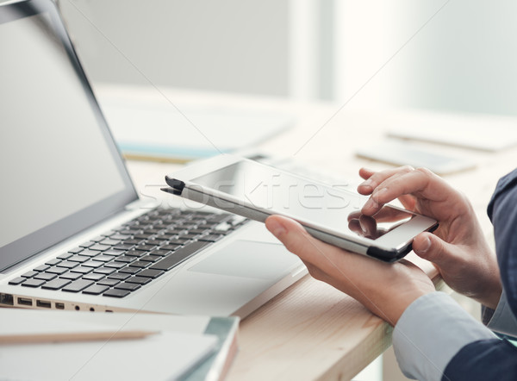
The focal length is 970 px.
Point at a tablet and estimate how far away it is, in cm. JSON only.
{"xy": [299, 204], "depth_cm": 83.8}
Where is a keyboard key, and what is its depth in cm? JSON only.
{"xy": [178, 256], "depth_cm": 84.0}
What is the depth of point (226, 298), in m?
0.770
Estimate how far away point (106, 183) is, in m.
0.971
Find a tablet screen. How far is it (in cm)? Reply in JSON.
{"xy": [302, 198], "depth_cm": 85.8}
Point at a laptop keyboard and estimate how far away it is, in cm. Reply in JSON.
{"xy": [131, 252], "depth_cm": 84.6}
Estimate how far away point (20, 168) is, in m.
0.881
